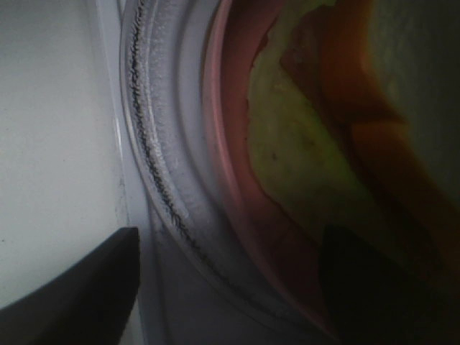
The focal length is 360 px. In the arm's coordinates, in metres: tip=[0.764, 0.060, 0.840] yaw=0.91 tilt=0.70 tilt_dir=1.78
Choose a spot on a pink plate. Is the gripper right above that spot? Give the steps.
Pink plate: at (230, 187)
Going straight down, the gripper lands at: (192, 245)
Error right in the image ≈ -0.001 m
Error up in the image ≈ 0.021 m
Image right, in the arm's axes = (cos(yaw), sin(yaw)) = (cos(0.91), sin(0.91)) = (0.614, 0.790)
Image up, in the arm's axes = (-sin(yaw), cos(yaw)) = (-0.790, 0.614)
Move = error right × image right + error up × image up = -0.001 × (0.614, 0.790) + 0.021 × (-0.790, 0.614) = (-0.017, 0.012) m
Goal = tip + move = (0.764, 0.060) + (-0.017, 0.012) = (0.747, 0.072) m
Length of the move = √((-0.017)² + 0.012²) = 0.021 m
Lined up (within 0.02 m)? 0.021 ≥ 0.02, so no
